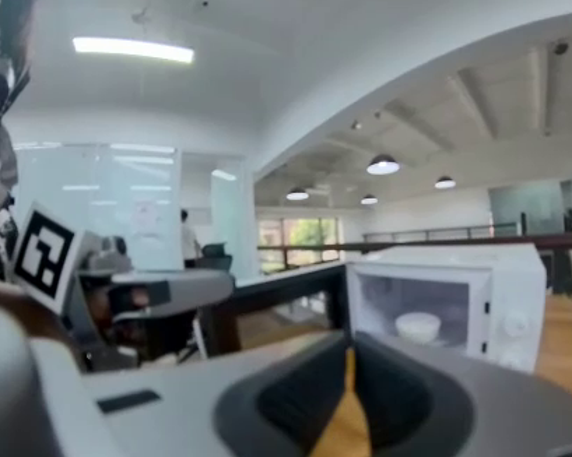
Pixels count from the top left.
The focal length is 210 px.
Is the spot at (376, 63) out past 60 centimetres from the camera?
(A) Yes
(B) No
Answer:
(A)
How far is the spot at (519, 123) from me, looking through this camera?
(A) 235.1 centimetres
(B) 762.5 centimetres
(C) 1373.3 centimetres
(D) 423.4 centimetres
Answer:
(A)
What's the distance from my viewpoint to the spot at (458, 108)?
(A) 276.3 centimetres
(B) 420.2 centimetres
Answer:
(A)
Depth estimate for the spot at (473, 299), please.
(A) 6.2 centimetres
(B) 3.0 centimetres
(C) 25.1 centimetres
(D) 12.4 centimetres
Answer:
(C)
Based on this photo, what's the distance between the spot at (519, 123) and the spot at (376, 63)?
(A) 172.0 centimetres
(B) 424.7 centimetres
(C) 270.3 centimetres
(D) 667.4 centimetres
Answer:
(B)
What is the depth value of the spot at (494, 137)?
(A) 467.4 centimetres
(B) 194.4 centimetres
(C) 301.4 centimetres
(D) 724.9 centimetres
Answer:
(C)
